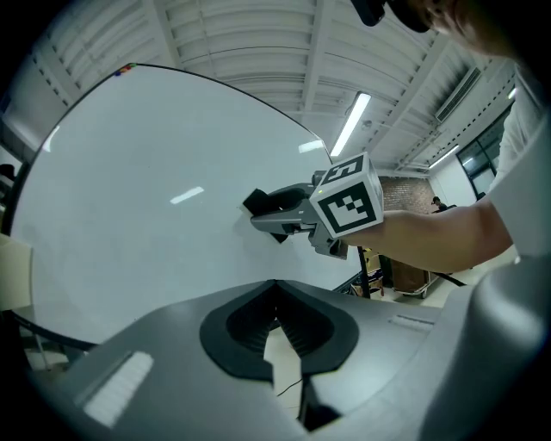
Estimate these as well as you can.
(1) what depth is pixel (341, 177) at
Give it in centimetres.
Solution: Its depth is about 13 centimetres.
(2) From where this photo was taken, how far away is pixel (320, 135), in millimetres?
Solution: It's roughly 2434 millimetres from the lens.
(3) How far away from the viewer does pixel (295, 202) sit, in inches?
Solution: Roughly 10 inches.
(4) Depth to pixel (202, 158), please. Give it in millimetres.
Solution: Depth: 277 millimetres.
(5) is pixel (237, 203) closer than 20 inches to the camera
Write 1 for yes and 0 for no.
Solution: 1
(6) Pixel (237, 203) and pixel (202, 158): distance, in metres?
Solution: Straight line: 0.14 metres.
